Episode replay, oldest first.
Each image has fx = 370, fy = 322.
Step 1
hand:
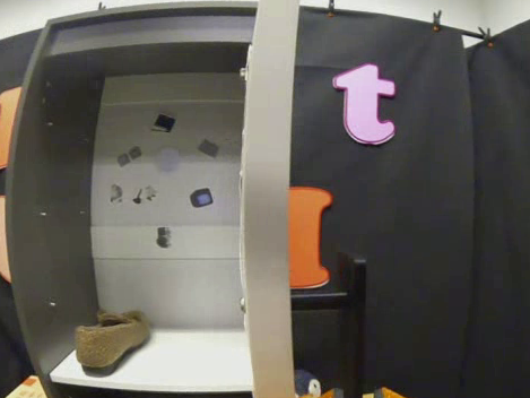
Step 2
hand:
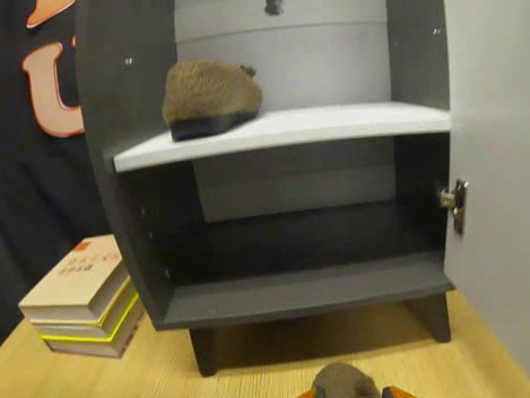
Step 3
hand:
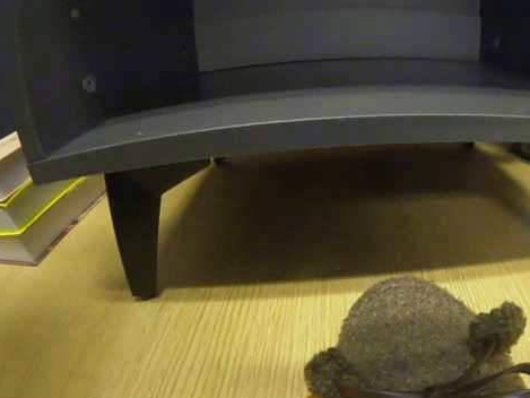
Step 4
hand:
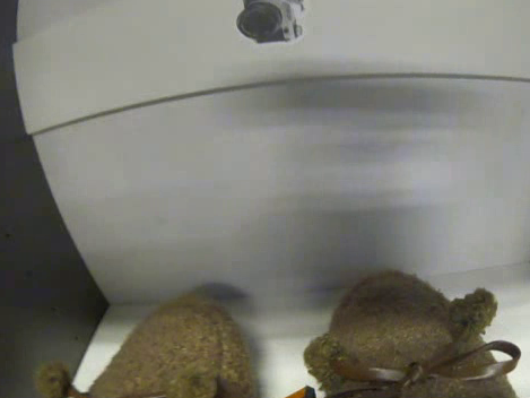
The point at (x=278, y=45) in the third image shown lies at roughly 39.4 centimetres from the camera.
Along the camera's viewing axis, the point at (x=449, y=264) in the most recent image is 23.2 centimetres out.
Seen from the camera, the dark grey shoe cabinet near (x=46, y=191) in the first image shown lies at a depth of 52.5 centimetres.
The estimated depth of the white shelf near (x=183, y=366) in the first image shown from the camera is 51.8 centimetres.
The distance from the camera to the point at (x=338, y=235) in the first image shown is 100.9 centimetres.
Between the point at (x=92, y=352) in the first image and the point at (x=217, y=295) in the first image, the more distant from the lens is the point at (x=217, y=295) in the first image.
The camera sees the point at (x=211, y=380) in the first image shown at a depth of 47.2 centimetres.
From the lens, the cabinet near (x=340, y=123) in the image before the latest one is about 14.8 centimetres away.
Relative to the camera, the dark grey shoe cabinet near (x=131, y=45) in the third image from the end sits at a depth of 37.8 centimetres.
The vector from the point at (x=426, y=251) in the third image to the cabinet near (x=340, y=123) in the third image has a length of 14.6 centimetres.
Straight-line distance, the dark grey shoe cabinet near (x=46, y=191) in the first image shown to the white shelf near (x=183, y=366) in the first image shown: 38.4 centimetres.
